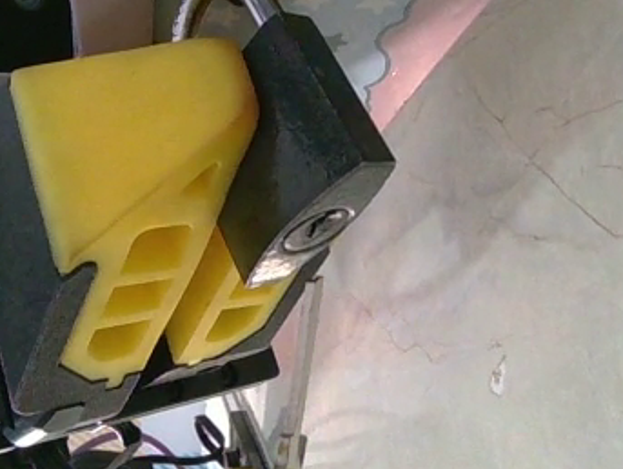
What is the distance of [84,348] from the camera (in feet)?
0.369

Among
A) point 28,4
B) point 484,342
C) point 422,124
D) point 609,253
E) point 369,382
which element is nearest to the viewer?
point 609,253

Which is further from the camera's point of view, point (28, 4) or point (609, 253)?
point (28, 4)

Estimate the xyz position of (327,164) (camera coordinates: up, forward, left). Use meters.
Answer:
(0.009, 0.096, -0.002)

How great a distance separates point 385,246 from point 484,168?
2.73 inches

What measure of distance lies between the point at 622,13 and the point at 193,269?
0.282 feet

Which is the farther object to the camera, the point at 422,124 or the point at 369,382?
the point at 369,382

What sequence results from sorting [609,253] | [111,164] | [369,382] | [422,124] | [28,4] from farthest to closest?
[369,382], [422,124], [28,4], [609,253], [111,164]

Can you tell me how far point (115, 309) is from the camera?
0.358ft

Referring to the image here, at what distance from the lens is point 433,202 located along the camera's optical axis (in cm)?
20.4

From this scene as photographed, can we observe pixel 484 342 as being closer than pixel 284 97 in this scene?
No

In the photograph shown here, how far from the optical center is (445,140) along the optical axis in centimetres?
19.5

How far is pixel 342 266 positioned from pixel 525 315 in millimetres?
132

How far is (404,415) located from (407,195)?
0.071m

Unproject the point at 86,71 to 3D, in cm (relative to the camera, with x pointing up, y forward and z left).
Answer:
(2.3, 9.9, 3.2)

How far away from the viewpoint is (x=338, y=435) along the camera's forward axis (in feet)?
0.998

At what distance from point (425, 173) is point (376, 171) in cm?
11.5

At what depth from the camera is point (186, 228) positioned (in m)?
0.109

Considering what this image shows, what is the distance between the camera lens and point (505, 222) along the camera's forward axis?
0.168 meters

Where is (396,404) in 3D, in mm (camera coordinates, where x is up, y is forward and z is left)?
(-56, 237, -28)

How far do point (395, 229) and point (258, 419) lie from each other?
28.6 cm

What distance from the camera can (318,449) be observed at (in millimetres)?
334

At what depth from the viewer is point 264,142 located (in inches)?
4.11
